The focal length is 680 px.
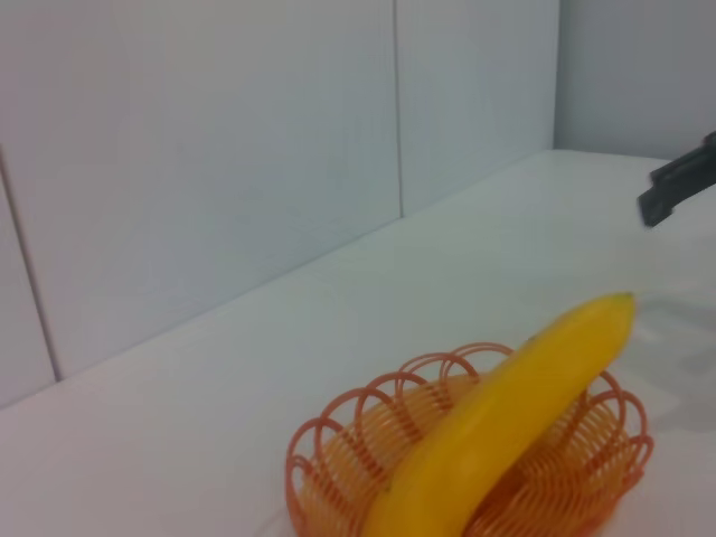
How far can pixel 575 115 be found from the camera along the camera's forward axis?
3.073ft

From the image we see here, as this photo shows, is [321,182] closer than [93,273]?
No

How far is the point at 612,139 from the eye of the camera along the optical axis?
91.8cm

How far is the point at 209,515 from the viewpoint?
0.34 meters

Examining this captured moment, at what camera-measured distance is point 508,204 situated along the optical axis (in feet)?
2.46

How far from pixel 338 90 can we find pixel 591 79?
0.47 metres

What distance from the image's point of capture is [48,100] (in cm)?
40.4

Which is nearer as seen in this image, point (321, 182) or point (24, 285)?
point (24, 285)

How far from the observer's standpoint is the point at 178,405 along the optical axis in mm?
424

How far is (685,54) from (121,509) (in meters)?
0.81

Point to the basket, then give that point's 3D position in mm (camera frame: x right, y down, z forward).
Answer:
(335, 453), at (-8, 88, 331)

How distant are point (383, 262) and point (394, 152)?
0.12 meters

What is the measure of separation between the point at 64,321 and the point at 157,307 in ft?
0.23

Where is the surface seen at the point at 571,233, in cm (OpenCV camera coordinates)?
(21.1, -3.7, 65.5)

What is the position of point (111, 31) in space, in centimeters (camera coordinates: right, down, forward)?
(-14.7, -14.7, 42.2)

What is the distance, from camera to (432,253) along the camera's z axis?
0.63 meters

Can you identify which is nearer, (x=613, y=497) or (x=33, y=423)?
(x=613, y=497)

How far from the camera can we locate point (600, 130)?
925 millimetres
